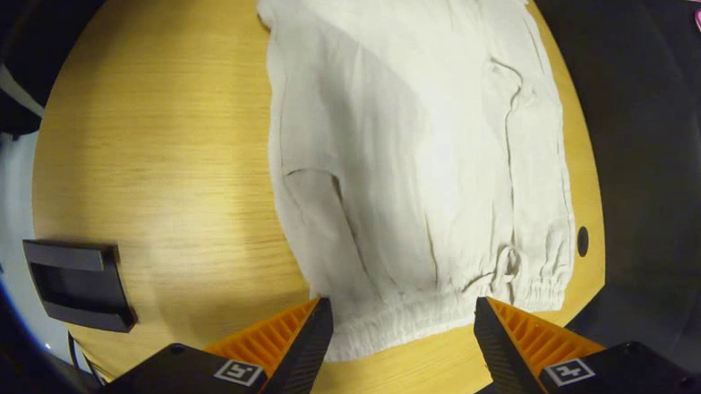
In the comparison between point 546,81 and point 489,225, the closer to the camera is point 489,225.
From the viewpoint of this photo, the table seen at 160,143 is 136 millimetres away.
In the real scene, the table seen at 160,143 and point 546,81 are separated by 512 millimetres, point to point.
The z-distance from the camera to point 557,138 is 336 millimetres.
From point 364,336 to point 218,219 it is 121 millimetres.
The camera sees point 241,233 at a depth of 154 millimetres.
